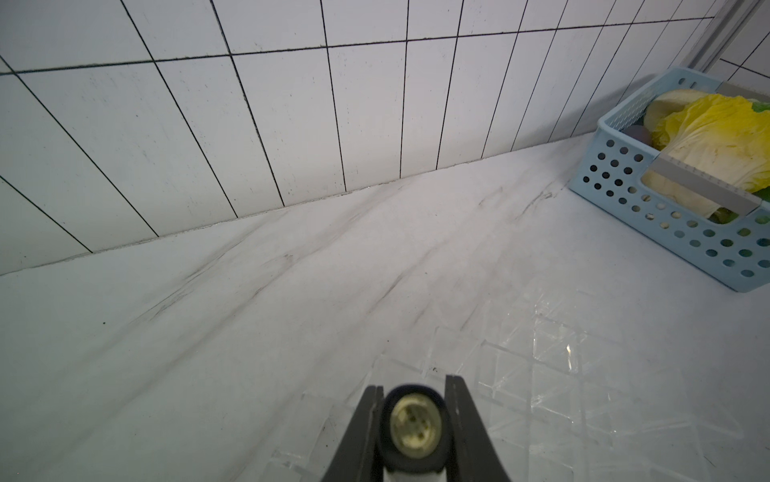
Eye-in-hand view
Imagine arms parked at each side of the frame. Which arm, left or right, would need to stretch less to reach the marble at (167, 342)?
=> Left.
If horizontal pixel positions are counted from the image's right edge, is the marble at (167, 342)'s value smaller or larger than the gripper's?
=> Larger.
